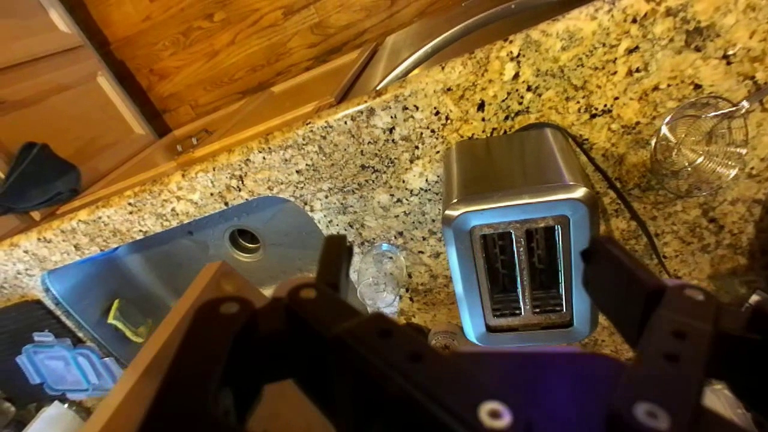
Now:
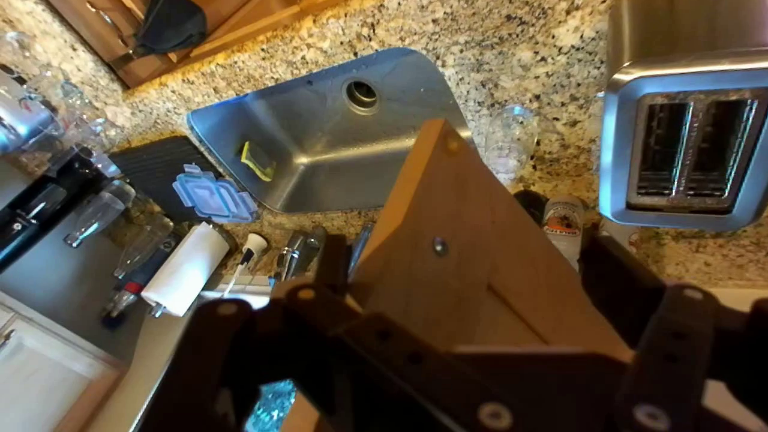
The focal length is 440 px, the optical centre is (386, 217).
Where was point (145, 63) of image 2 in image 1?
[1, 223]
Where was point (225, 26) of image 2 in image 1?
[101, 182]
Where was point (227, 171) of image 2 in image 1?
[89, 336]
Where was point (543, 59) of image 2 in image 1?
[399, 200]
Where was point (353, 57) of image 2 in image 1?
[224, 207]
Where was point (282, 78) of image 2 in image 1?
[151, 231]
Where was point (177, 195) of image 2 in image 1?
[22, 371]
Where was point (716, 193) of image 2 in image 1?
[557, 308]
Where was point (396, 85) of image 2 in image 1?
[277, 230]
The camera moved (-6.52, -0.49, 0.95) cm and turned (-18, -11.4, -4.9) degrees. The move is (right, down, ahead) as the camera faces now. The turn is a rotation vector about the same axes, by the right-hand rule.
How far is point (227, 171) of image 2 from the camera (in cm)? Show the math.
Same point in image 1: (89, 336)
Lens distortion: small
With the camera's turn undone = (89, 336) rotated by (18, 11.4, 4.9) degrees = (206, 171)
Parallax in x = 206 - 227 = -21 px
Pixels from centre = 206 - 386 = -180 px
Depth = (focal length * move right - pixels from centre * move ahead) / parallax = (440 * (-6.52) - (-180) * 0.95) / (-21) = (-2868.8 - (-171)) / (-21) = -2697.8 / (-21) = 128.5 cm
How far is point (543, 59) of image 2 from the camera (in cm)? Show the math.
Same point in image 1: (399, 200)
Lens distortion: small
With the camera's turn undone = (399, 200) rotated by (18, 11.4, 4.9) degrees = (501, 57)
Parallax in x = 501 - 543 = -42 px
Pixels from centre = 501 - 386 = 115 px
Depth = (focal length * move right - pixels from centre * move ahead) / parallax = (440 * (-6.52) - 115 * 0.95) / (-42) = (-2868.8 - 109.25) / (-42) = -2978.05 / (-42) = 70.9 cm
